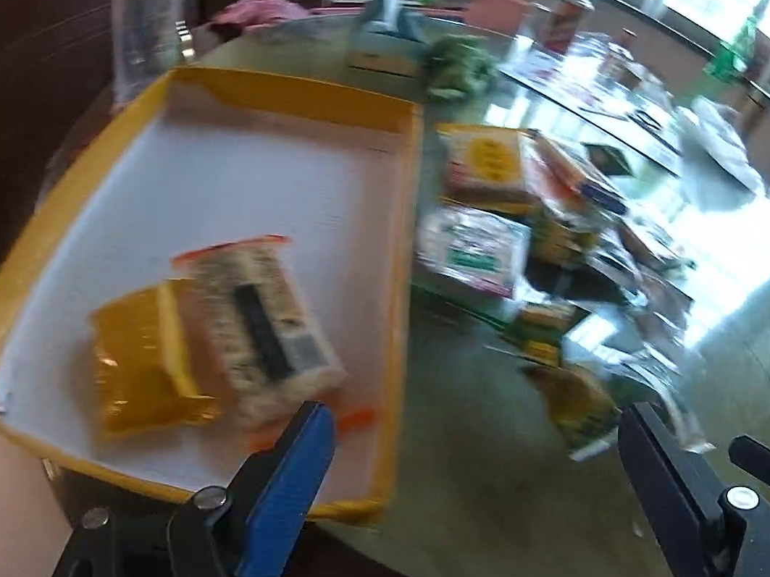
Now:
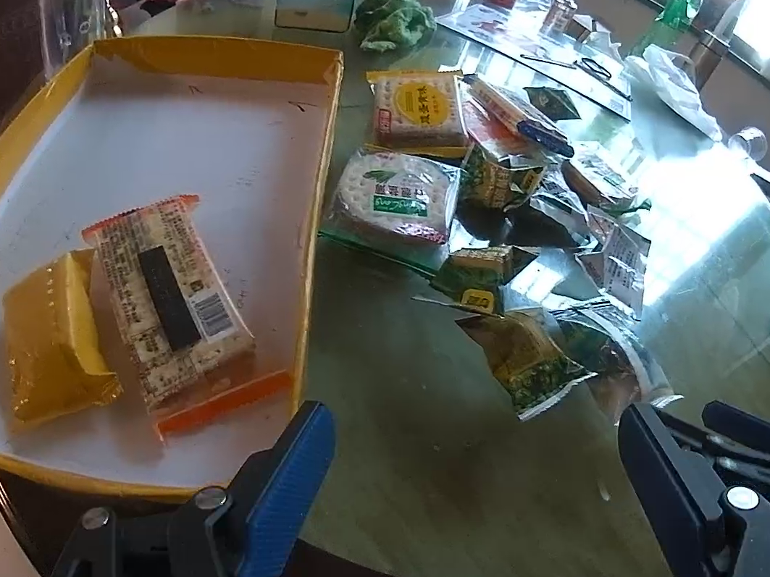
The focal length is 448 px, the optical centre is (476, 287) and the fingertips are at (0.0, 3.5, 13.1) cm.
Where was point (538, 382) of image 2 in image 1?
[589, 427]
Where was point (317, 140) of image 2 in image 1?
[395, 190]
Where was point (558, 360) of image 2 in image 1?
[608, 409]
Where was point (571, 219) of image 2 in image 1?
[622, 277]
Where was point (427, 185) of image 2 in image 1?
[497, 241]
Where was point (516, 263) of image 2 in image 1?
[576, 321]
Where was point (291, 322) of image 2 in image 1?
[379, 364]
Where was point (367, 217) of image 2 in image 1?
[443, 269]
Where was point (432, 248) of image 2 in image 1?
[500, 301]
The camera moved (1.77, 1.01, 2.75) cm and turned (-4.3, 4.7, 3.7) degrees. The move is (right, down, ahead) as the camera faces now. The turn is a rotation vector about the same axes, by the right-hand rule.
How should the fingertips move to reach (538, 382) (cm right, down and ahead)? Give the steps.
In image 1: (589, 427)
Lens distortion: too large to triangulate
Estimated depth ≈ 21.6 cm
Right of the camera ≈ 3.1 cm
Down from the camera ≈ 4.7 cm
From the fingertips = (right, down, depth) − fingertips = (3.1, 4.7, 21.6) − (0.0, 3.5, 13.1) = (3.1, 1.2, 8.5) cm
Between the fingers? no
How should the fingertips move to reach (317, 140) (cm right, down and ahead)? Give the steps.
In image 1: (395, 190)
Lens distortion: too large to triangulate
Estimated depth ≈ 28.3 cm
Right of the camera ≈ -11.0 cm
Down from the camera ≈ -10.1 cm
From the fingertips = (right, down, depth) − fingertips = (-11.0, -10.1, 28.3) − (0.0, 3.5, 13.1) = (-11.0, -13.6, 15.2) cm
Between the fingers? no
